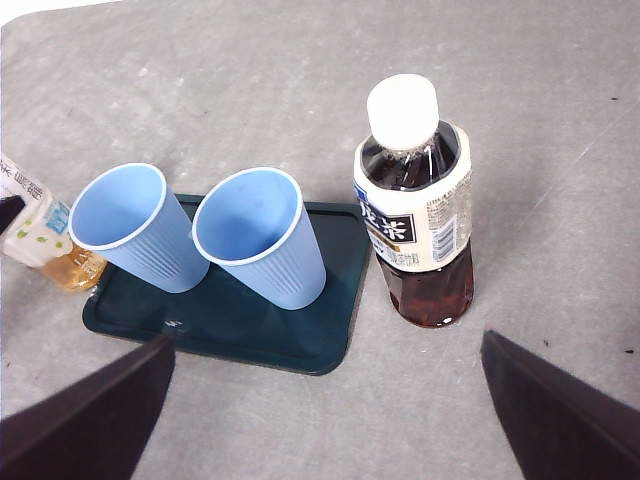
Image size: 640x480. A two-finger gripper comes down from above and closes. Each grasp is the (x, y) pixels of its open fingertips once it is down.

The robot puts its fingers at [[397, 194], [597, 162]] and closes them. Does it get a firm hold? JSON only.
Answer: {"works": false, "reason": "slips"}

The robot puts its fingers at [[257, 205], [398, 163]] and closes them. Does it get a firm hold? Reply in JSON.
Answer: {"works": false, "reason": "finger_hits_object"}

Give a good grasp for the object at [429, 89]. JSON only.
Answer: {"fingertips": [[344, 169], [476, 148]]}

